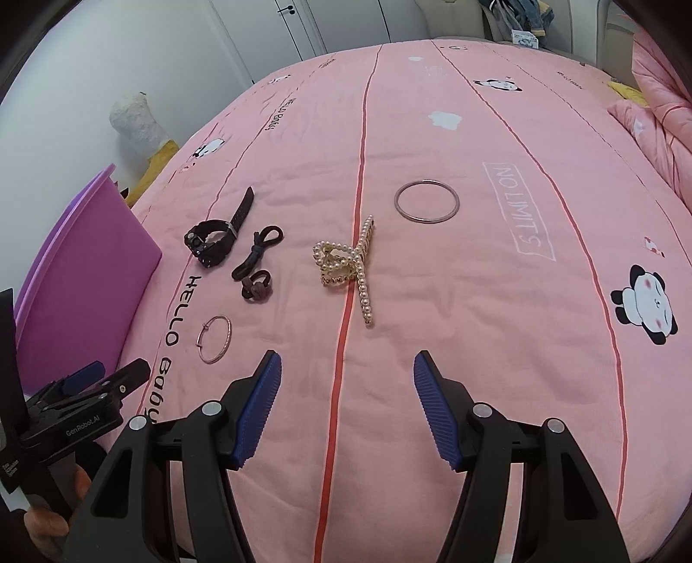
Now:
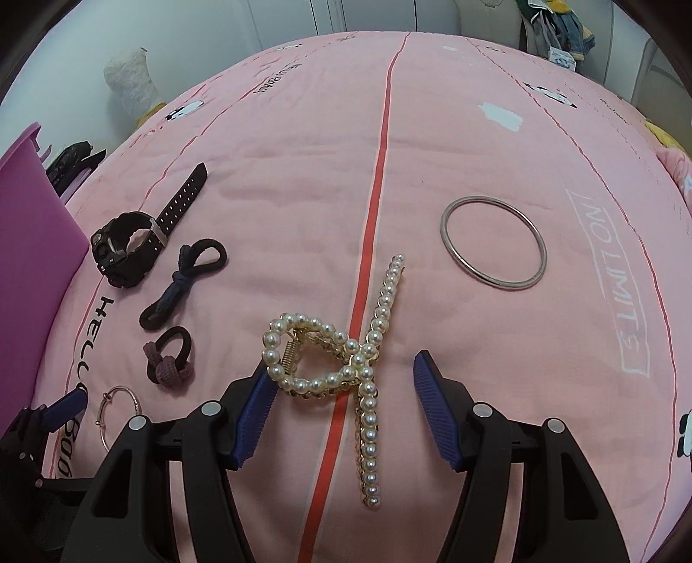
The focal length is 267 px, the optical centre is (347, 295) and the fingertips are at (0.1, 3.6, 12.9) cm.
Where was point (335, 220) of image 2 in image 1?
[339, 208]
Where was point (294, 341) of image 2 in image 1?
[326, 260]
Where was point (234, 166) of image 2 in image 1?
[271, 187]
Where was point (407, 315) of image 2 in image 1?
[378, 242]
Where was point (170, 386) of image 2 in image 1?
[260, 295]
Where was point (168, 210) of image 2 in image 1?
[236, 216]
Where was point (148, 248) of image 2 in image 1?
[229, 238]
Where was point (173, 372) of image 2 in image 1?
[262, 287]
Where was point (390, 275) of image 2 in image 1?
[365, 223]
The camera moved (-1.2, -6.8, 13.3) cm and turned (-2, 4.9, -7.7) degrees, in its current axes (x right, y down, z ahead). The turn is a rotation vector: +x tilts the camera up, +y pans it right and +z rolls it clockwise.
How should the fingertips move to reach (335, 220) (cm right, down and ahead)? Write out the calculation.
In image 1: (339, 208)
Lens distortion: too large to triangulate
Depth by eye ≈ 16.1 cm
Right of the camera ≈ -0.8 cm
Down from the camera ≈ -4.7 cm
From the fingertips = (right, down, depth) − fingertips = (-0.8, -4.7, 16.1) − (0.1, 3.6, 12.9) = (-0.9, -8.3, 3.2) cm
Between the fingers? no
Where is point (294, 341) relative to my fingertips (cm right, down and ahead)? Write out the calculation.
In image 1: (326, 260)
Lens distortion: small
Without the rotation = (326, 260) rotated by (2, -4.9, 7.7) degrees = (308, 246)
Parallax in y = 246 − 341 = -95 px
Pixels from centre = 246 − 295 = -49 px
Depth = (focal length × move down − pixels from centre × move ahead) / parallax = (267 × (-6.8) − (-49) × 13.3) / (-95) = (-1815.6 − (-651.7)) / (-95) = -1163.9 / (-95) = 12.3 cm
Right of the camera = (x − centre x) × depth / focal length = (294 − 347) × 12.3 / 267 = -2.4 cm
Down from the camera = (y − centre y) × depth / focal length = (341 − 295) × 12.3 / 267 = 2.1 cm
From the fingertips = (right, down, depth) − fingertips = (-2.4, 2.1, 12.3) − (0.1, 3.6, 12.9) = (-2.5, -1.5, -0.6) cm
Between the fingers? maybe
